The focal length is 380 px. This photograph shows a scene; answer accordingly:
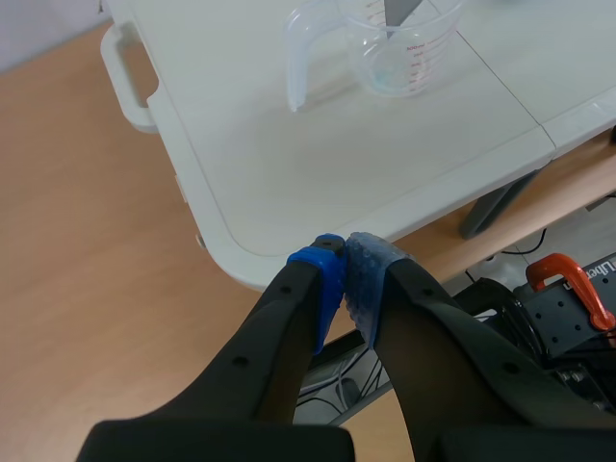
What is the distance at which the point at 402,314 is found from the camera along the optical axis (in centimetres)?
9.5

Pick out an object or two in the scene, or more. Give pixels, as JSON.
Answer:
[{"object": "clear beaker", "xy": [395, 49]}]

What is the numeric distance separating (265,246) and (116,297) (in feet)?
1.143

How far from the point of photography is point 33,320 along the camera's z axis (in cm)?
53.1

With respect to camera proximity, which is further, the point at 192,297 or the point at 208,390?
the point at 192,297

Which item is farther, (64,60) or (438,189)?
(64,60)

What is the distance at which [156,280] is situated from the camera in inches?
20.81

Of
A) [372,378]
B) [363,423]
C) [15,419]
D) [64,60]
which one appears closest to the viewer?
[363,423]

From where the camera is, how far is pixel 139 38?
0.378 meters

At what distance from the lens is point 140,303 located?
521 mm

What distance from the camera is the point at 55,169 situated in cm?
60.7

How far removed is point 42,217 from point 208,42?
41.9 centimetres

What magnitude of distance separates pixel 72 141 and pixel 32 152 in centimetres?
7.2

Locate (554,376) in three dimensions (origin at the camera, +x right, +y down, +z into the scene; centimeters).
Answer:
(25.2, 14.3, 38.7)

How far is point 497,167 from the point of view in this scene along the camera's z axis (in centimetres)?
28.2

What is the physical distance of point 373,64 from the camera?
28.8cm

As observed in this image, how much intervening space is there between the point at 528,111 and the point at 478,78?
0.048 meters

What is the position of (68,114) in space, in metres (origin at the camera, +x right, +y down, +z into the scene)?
(-0.413, -0.212, 0.639)
